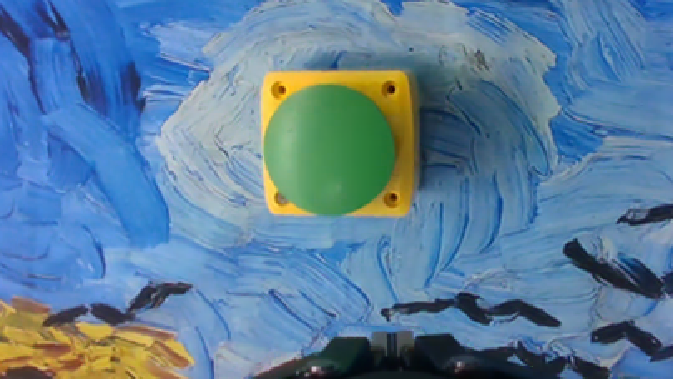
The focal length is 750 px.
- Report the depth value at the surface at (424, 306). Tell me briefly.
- Maybe 42.9 centimeters.
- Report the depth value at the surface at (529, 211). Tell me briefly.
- Maybe 40.8 centimeters.
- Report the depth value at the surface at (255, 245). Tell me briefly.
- Maybe 44.1 centimeters.
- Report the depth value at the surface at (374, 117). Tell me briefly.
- Maybe 33.1 centimeters.
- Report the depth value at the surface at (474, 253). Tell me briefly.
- Maybe 41.8 centimeters.
